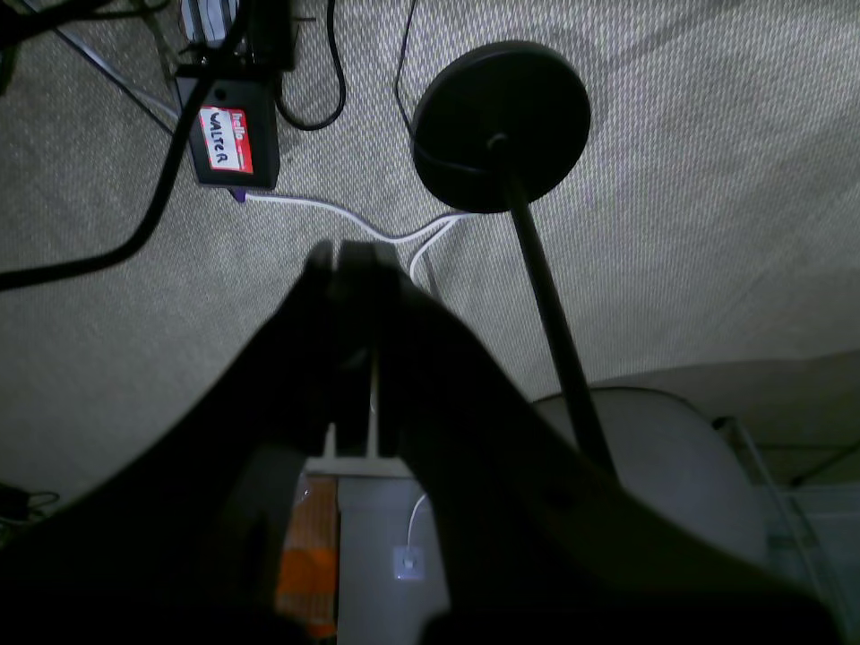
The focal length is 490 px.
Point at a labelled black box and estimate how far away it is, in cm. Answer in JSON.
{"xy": [232, 142], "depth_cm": 57.0}
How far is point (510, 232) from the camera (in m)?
0.76
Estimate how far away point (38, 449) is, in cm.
135.6
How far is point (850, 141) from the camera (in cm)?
64.5
